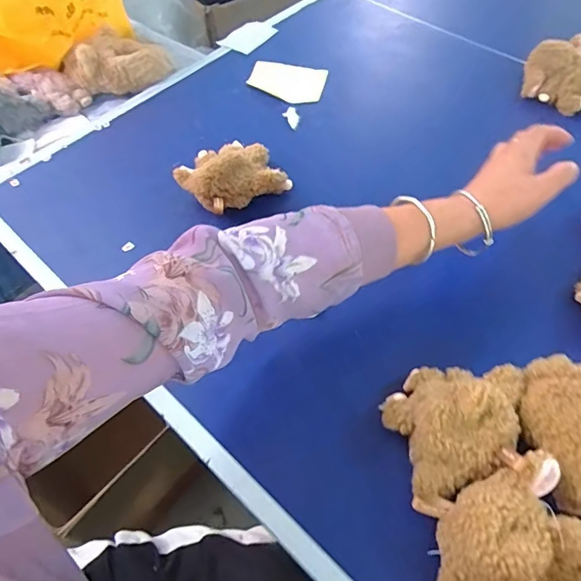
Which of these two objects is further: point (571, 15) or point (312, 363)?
point (571, 15)

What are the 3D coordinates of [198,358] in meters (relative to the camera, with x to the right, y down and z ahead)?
(-0.061, 0.046, 0.306)

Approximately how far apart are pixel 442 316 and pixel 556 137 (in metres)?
0.212

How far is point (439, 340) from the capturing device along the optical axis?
1.556ft

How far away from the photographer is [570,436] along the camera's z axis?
0.347m

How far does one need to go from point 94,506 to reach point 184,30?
1293mm

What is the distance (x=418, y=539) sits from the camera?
36.6cm

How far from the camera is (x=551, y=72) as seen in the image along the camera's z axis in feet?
2.082

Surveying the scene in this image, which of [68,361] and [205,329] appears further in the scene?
[205,329]

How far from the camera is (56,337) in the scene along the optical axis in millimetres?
237

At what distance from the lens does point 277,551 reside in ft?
1.491

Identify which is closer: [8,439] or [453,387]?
[8,439]

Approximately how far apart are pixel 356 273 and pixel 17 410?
0.254m

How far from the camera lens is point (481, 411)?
1.168ft

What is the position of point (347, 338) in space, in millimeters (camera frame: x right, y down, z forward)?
(61, 50, 473)

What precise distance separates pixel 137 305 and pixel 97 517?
0.526 m

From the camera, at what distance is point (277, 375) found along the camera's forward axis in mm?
461

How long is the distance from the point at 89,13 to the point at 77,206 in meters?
0.323

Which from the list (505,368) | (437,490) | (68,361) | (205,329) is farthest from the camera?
(505,368)

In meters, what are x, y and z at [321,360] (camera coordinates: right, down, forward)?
(0.033, 0.072, 0.465)

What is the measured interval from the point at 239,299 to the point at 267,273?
0.031 meters

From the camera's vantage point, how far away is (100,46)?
725 mm

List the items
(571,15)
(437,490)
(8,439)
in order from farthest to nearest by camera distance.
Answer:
(571,15), (437,490), (8,439)
